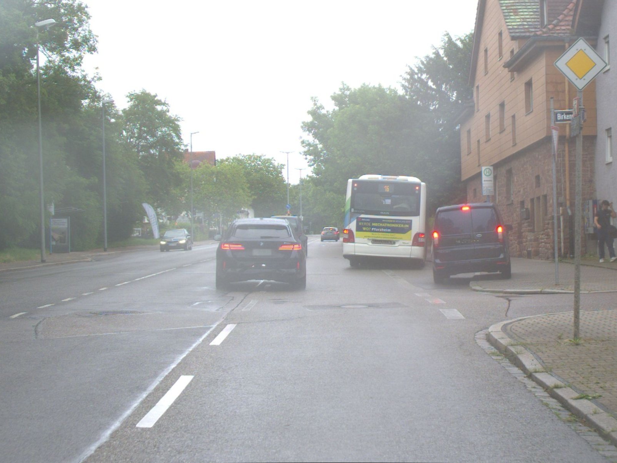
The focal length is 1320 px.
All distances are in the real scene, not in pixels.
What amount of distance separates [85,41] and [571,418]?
6845cm

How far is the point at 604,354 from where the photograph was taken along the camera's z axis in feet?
43.5

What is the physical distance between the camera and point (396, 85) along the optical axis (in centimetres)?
7010

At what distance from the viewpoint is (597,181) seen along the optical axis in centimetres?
4113

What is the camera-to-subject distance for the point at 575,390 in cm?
1107

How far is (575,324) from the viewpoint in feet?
54.1

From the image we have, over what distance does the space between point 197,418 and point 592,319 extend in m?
8.46

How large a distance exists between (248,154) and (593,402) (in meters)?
16.9

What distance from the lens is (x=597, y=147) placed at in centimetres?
4121

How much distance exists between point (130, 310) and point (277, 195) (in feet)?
23.0

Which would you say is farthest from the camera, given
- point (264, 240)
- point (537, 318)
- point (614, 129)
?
point (614, 129)

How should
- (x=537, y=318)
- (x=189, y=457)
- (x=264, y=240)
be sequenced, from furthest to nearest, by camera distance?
(x=264, y=240), (x=537, y=318), (x=189, y=457)

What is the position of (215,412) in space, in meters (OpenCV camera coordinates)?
(-0.72, 1.38, 10.16)

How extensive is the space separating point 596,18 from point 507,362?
28.4 meters

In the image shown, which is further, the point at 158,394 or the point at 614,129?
the point at 614,129

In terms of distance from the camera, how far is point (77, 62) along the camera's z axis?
256 ft

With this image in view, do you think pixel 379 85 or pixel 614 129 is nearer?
pixel 614 129

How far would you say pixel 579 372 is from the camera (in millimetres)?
12303

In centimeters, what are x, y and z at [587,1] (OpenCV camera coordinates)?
(888, -727, 4197)

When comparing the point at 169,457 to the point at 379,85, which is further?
the point at 379,85

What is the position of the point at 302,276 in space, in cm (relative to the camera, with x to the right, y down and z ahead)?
(-11, 91, 2667)

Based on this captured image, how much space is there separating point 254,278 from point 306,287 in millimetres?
1081

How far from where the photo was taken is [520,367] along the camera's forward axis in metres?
13.6
